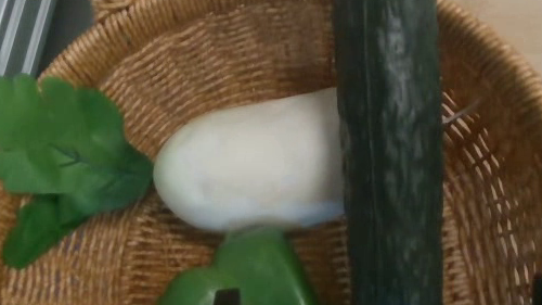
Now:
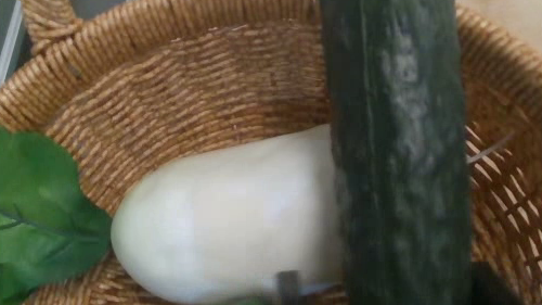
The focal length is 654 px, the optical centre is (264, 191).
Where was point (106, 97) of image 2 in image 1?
[149, 60]
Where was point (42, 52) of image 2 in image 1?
[102, 21]
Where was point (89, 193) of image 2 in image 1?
[130, 141]
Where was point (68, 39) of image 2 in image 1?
[124, 11]
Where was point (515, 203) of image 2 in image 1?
[481, 157]
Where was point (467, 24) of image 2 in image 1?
[445, 10]
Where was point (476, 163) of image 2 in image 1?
[451, 123]
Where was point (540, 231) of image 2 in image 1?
[499, 179]
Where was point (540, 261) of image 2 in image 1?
[498, 203]
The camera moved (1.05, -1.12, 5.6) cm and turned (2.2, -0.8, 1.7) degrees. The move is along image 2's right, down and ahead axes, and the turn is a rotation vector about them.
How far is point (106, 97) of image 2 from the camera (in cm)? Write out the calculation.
Match in image 1: (149, 60)
Lens distortion: small
Corrected for the turn = (149, 60) rotated by (-2.2, 0.8, -1.7) degrees = (156, 90)
Shift in x = 156 - 106 = 50 px
Pixels from centre = 156 - 264 = -108 px
Depth = (focal length * move right - pixels from centre * move ahead) / shift = (654 * 1.05 - (-108) * 5.6) / 50 = (686.7 - (-604.8)) / 50 = 1291.5 / 50 = 25.8 cm
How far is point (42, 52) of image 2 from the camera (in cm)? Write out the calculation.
Match in image 1: (102, 21)
Lens distortion: small
Corrected for the turn = (102, 21) rotated by (-2.2, 0.8, -1.7) degrees = (109, 53)
Shift in x = 109 - 42 = 67 px
Pixels from centre = 109 - 264 = -155 px
Depth = (focal length * move right - pixels from centre * move ahead) / shift = (654 * 1.05 - (-155) * 5.6) / 67 = (686.7 - (-868)) / 67 = 1554.7 / 67 = 23.2 cm
